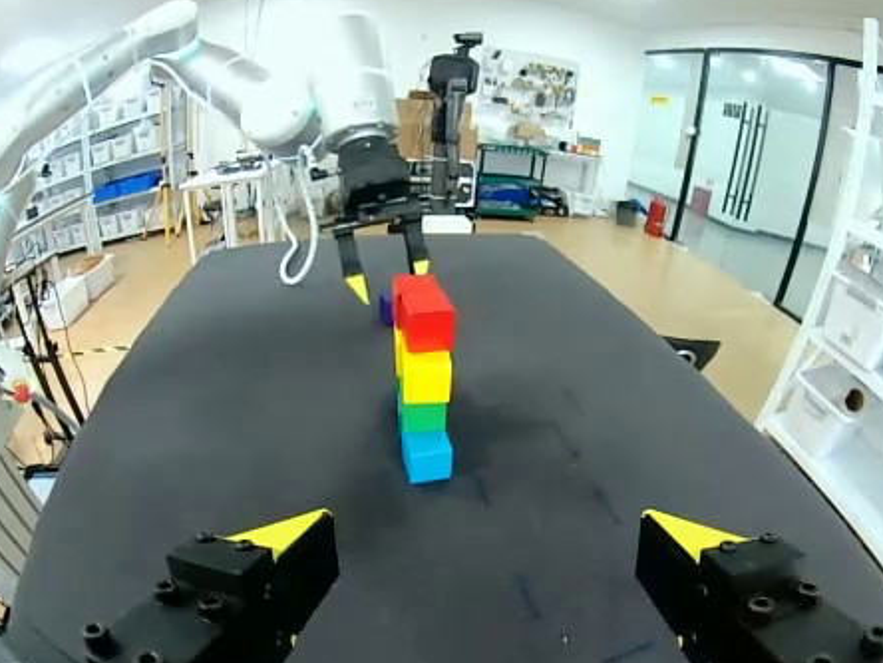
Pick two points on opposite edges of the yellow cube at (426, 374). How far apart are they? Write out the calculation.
Real size: about 3.3 cm
Endpoints: (426, 353), (426, 403)
Apparent size = 403 - 353 = 50 px
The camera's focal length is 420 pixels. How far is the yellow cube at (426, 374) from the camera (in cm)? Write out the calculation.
Depth = focal length * real size / apparent size = 420 * 3.3 / 50 = 27.7 cm
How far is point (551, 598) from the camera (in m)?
0.223
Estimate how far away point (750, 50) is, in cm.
269.2
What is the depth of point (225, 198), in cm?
220.5
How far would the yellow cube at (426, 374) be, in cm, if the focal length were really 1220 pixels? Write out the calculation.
Depth = focal length * real size / apparent size = 1220 * 3.3 / 50 = 80.5 cm
